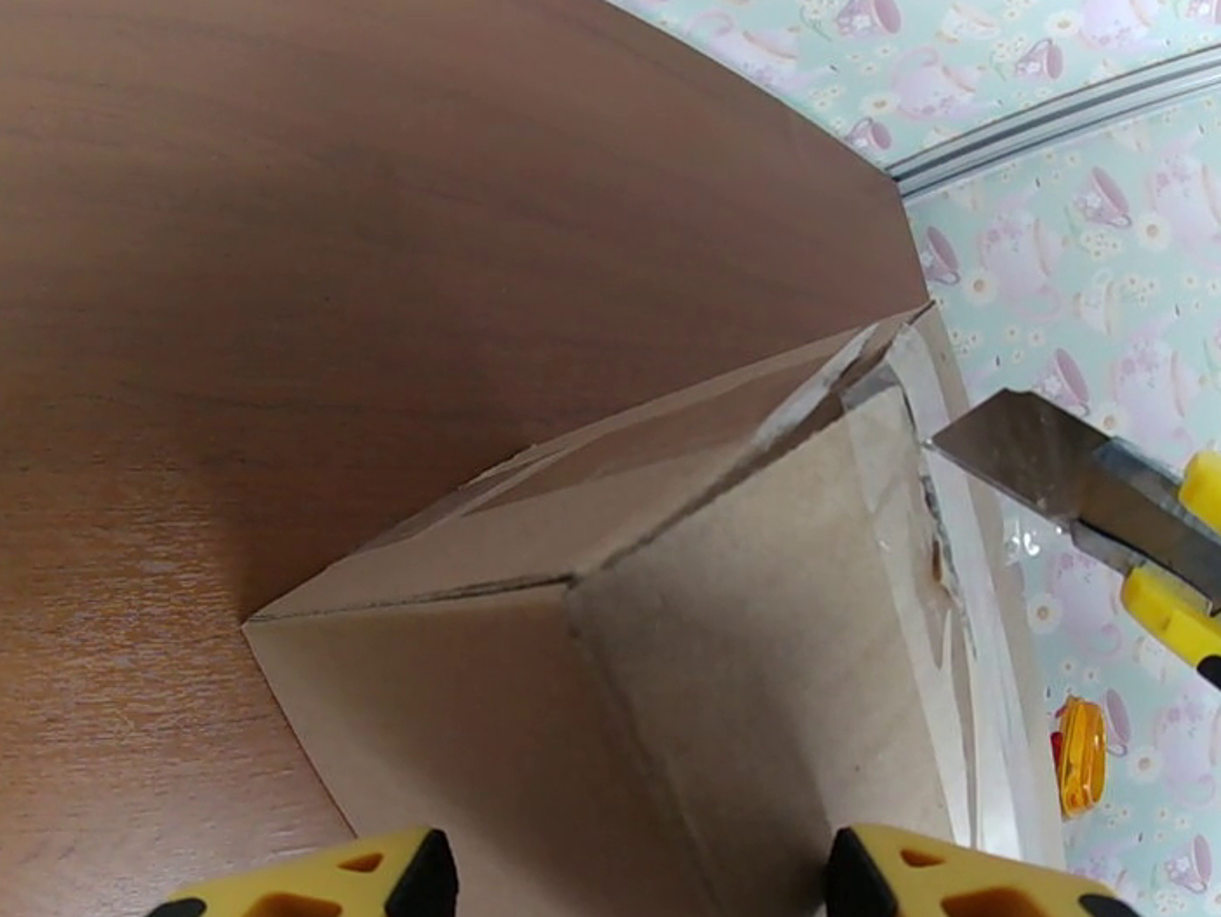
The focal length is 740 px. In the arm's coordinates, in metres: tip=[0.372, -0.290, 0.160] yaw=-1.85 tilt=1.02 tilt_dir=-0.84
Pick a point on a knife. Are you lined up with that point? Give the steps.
Knife: pixel (1188, 535)
Going straight down, the gripper lands at: (664, 849)
Error right in the image: about 0.047 m
Error up in the image: about 0.037 m
Image right, in the arm's axes = (cos(yaw), sin(yaw)) = (cos(-1.85), sin(-1.85)) = (-0.276, -0.961)
Image up, in the arm's axes = (-sin(yaw), cos(yaw)) = (0.961, -0.276)
Move = error right * image right + error up * image up = 0.047 * (-0.276, -0.961) + 0.037 * (0.961, -0.276) = (0.023, -0.055) m
New position = tip + move = (0.372, -0.290) + (0.023, -0.055) = (0.395, -0.345) m
Distance to move = sqrt(0.023^2 + (-0.055)^2) = 0.060 m
Lined up (within 0.02 m)? 0.060 >= 0.02, so no
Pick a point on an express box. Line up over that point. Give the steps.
Express box: pixel (753, 674)
Going straight down, the gripper lands at: (664, 849)
Error right in the image: about 0.002 m
Error up in the image: about 0.023 m
Image right, in the arm's axes = (cos(yaw), sin(yaw)) = (cos(-1.85), sin(-1.85)) = (-0.276, -0.961)
Image up, in the arm's axes = (-sin(yaw), cos(yaw)) = (0.961, -0.276)
Move = error right * image right + error up * image up = 0.002 * (-0.276, -0.961) + 0.023 * (0.961, -0.276) = (0.022, -0.008) m
New position = tip + move = (0.372, -0.290) + (0.022, -0.008) = (0.394, -0.298) m
Distance to move = sqrt(0.022^2 + (-0.008)^2) = 0.023 m
Already lined up (within 0.02 m)? 0.023 >= 0.02, so no
